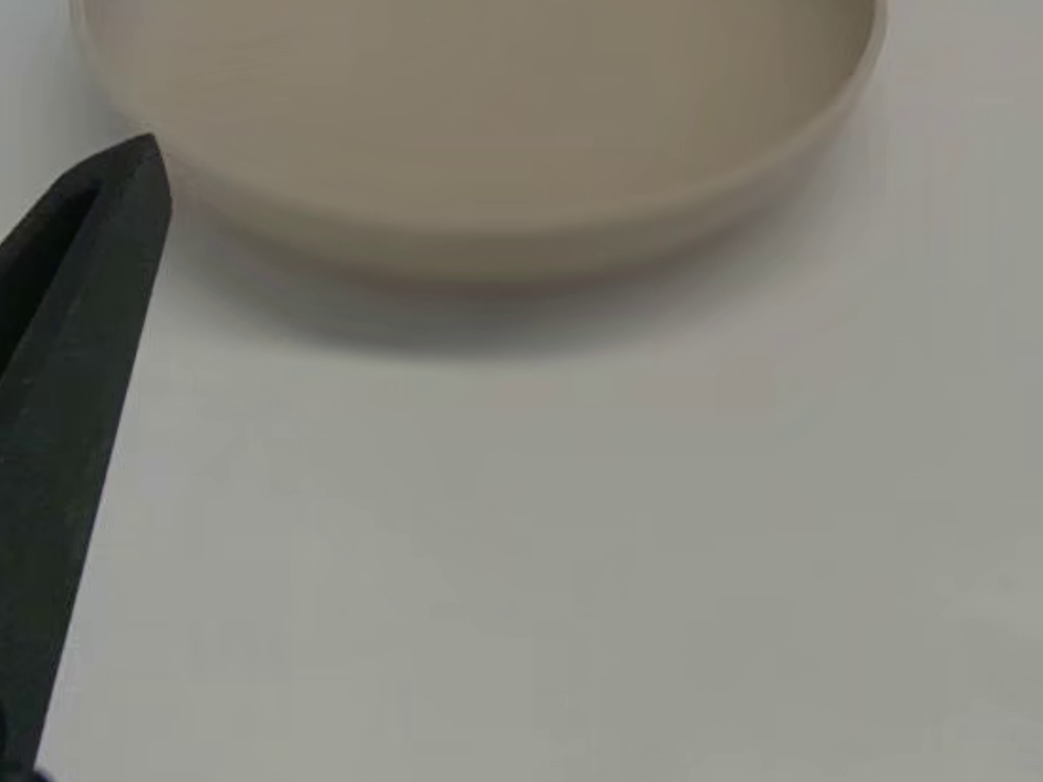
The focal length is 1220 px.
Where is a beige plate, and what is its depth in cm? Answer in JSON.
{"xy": [478, 16], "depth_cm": 34.9}
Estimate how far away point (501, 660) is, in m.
0.216
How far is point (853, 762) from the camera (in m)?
0.204
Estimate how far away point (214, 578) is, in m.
0.227
